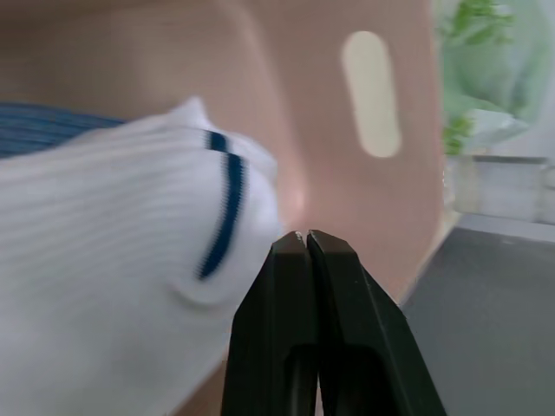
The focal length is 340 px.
Which is the closer of the two, the light blue sock at x=44, y=131 or pixel x=533, y=216?
Answer: The light blue sock at x=44, y=131, by the look of it.
Between pixel x=452, y=205 and pixel x=248, y=321, which is further from where the shot was taken?
Answer: The farther one is pixel x=452, y=205.
Which one is more distant from the lens: pixel x=502, y=112 or pixel x=504, y=200?
Answer: It's pixel x=504, y=200.
Distance of pixel x=103, y=125 from the lens?
Answer: 11.6 centimeters or so.
